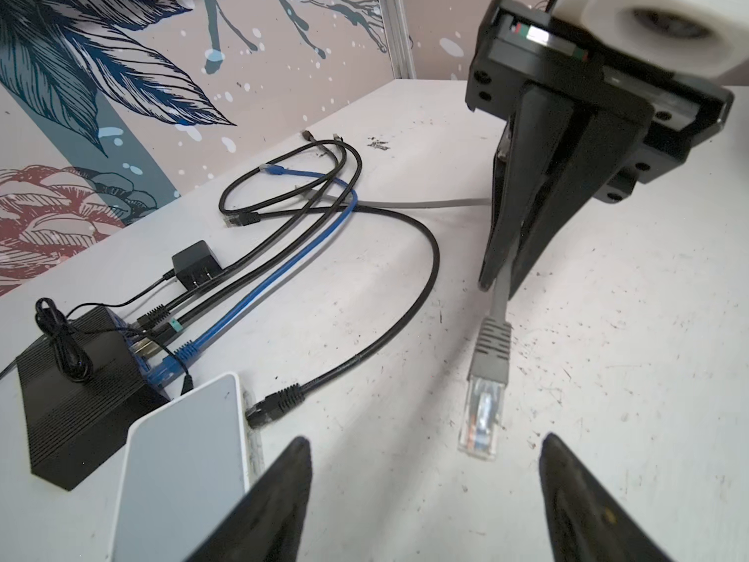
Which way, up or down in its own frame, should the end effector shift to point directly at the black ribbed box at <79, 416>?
Down.
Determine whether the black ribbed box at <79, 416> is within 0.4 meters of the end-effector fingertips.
Yes.
